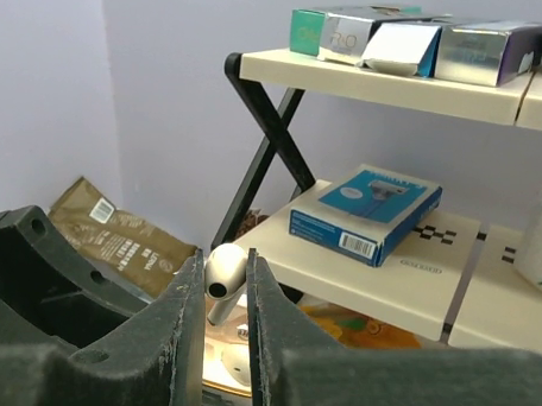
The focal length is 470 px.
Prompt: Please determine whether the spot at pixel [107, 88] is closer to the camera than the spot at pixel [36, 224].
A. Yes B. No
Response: B. No

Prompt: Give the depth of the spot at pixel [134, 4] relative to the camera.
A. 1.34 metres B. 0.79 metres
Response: B. 0.79 metres

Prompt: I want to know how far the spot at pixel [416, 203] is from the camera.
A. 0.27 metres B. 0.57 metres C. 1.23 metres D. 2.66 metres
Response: B. 0.57 metres

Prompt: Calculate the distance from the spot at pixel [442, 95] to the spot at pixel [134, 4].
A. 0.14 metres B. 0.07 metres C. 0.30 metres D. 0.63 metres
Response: D. 0.63 metres

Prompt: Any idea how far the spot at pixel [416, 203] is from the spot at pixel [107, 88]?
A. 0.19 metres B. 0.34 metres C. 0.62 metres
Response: C. 0.62 metres

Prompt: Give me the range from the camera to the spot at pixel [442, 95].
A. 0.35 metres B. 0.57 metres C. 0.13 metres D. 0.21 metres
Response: A. 0.35 metres

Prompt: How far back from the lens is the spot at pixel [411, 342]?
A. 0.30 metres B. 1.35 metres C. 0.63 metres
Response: C. 0.63 metres

